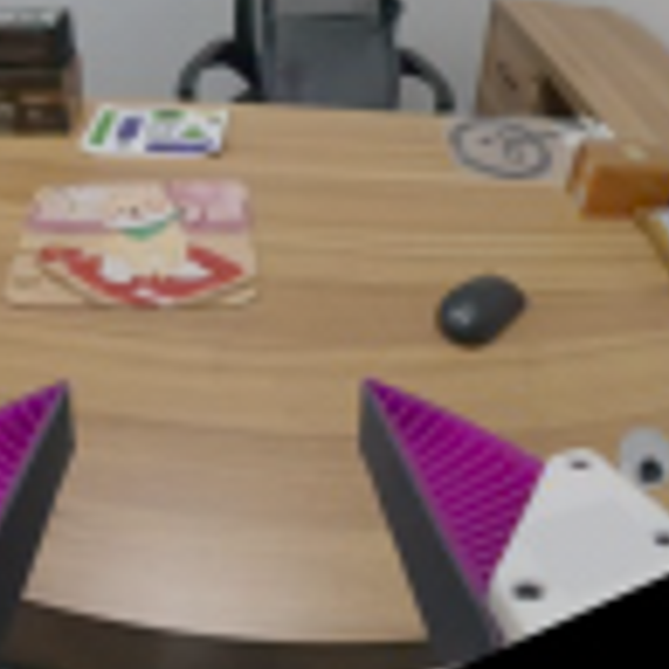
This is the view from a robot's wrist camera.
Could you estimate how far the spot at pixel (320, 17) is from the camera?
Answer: 1287 millimeters
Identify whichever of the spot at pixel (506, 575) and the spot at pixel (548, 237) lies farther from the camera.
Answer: The spot at pixel (548, 237)
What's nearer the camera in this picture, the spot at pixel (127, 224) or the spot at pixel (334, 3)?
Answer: The spot at pixel (127, 224)
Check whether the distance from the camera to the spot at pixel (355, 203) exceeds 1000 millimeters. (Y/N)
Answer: N
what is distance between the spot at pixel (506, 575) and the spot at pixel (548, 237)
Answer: 676 millimeters
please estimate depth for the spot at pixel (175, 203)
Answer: 682 millimeters
